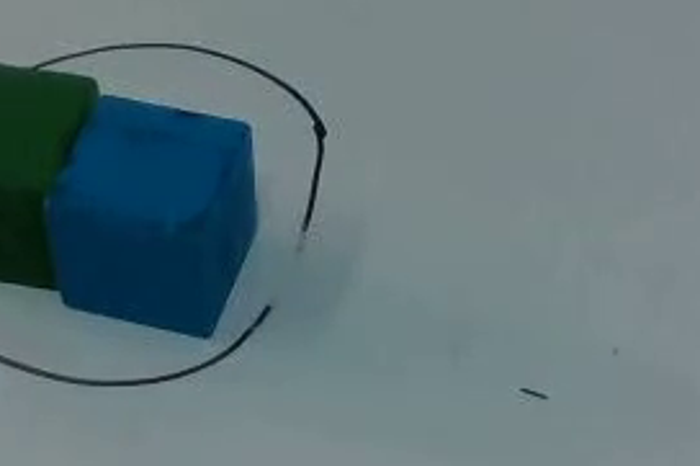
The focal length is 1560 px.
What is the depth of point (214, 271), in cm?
47.9
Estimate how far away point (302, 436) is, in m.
0.467
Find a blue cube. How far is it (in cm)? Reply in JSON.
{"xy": [155, 212], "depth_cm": 45.7}
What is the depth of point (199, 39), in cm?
58.5
